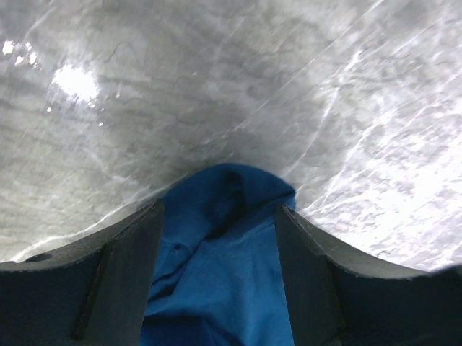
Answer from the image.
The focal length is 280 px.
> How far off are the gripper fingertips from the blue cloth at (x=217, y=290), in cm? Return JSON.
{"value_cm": 11.3}
